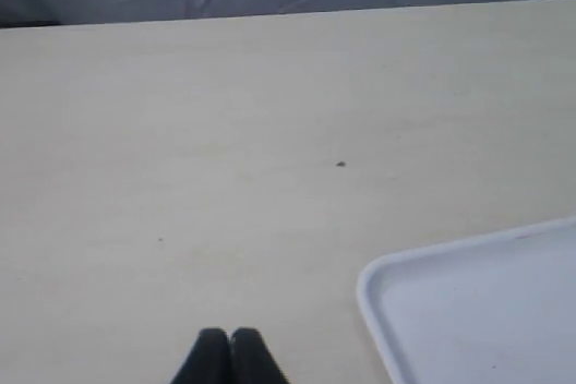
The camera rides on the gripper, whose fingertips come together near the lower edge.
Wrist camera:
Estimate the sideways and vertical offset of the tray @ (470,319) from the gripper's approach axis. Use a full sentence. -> To line the gripper up with the tray @ (470,319) in its own frame, it should move 14.8 cm right and 9.8 cm down.
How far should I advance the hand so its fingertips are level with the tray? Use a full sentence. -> Along where the gripper points, the separation between its tips and the tray is 18.8 cm.
